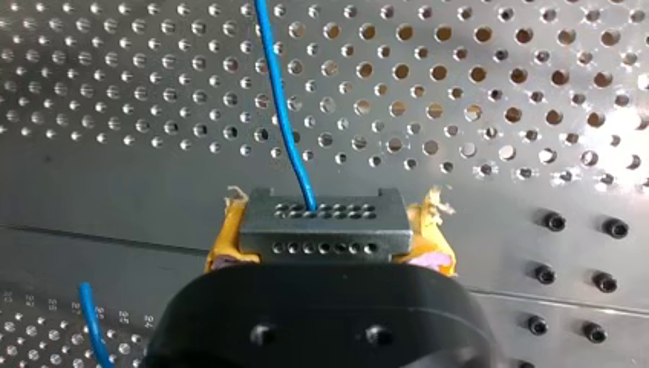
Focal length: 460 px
[request] In this picture, how far from the camera is the spot at pixel (485, 106)? Measure in cm. Tell me briefly.
[reply] Roughly 24.5 centimeters.
[request] I want to know how far the spot at pixel (29, 269) is from the camera. Measure in cm. Tell me briefly.
[reply] It's about 33.7 centimeters away.
[request] Which has more distance from the camera: the spot at pixel (106, 270) or the spot at pixel (424, 220)? Tell me briefly.
[reply] The spot at pixel (106, 270) lies farther out.
[request] The spot at pixel (215, 223) — depth? Measure in cm. Tell me briefly.
[reply] Roughly 29.5 centimeters from the viewpoint.
